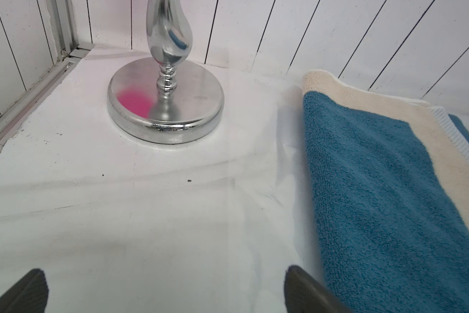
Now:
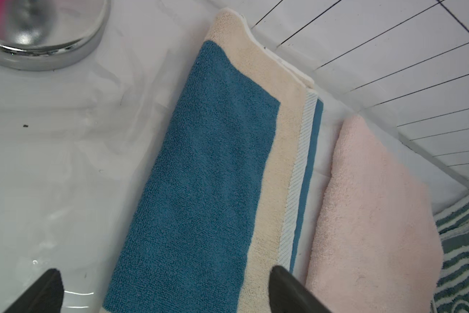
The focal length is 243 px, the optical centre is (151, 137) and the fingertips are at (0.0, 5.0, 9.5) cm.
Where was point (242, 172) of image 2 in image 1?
[415, 186]
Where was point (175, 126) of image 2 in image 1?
[318, 154]
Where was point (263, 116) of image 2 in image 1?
[399, 134]
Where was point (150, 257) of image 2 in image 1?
[368, 281]
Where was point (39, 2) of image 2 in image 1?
[173, 104]
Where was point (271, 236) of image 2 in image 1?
out of view
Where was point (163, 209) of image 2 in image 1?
[350, 229]
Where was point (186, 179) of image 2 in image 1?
[357, 196]
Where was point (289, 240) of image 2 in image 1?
out of view
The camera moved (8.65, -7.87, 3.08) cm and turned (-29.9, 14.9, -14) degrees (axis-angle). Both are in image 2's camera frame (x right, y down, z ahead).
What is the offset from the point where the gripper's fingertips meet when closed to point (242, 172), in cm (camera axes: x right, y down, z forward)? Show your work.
Same point in image 1: (415, 186)
Lens distortion: small
With the camera's turn undone = (415, 186) rotated by (29.9, -14.9, 14) degrees = (301, 104)
Shift in y = 104 − 172 = -68 px
Pixels from centre = 104 − 137 = -33 px
Depth = (focal length × move down − pixels from centre × move ahead) ÷ shift = (243 × (-7.87) − (-33) × 3.08) ÷ (-68) = (-1912.41 − (-101.64)) ÷ (-68) = -1810.77 ÷ (-68) = 26.6 cm
Right of the camera ≈ 9.9 cm
Down from the camera ≈ 3.6 cm
Offset = (right, down, depth) − fingertips = (9.9, 3.6, 26.6) − (0.0, 5.0, 9.5) = (9.9, -1.4, 17.1) cm
If I closed now, would that point be between the fingertips? no
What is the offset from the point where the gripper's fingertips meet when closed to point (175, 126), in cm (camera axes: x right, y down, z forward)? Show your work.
Same point in image 1: (318, 154)
Lens distortion: small
With the camera's turn undone = (318, 154) rotated by (29.9, -14.9, 14) degrees = (251, 59)
Shift in x = 251 − 175 = 76 px
Pixels from centre = 251 − 151 = 100 px
Depth = (focal length × move right − pixels from centre × move ahead) ÷ shift = (243 × 8.65 − 100 × 3.08) ÷ 76 = (2101.95 − 308) ÷ 76 = 1793.95 ÷ 76 = 23.6 cm
Right of the camera = (x − centre x) × depth ÷ focal length = (175 − 151) × 23.6 ÷ 243 = 2.3 cm
Down from the camera = (y − centre y) × depth ÷ focal length = (126 − 137) × 23.6 ÷ 243 = -1.1 cm
Offset = (right, down, depth) − fingertips = (2.3, -1.1, 23.6) − (0.0, 5.0, 9.5) = (2.3, -6.1, 14.1) cm
If I closed now, would that point be between the fingertips? no
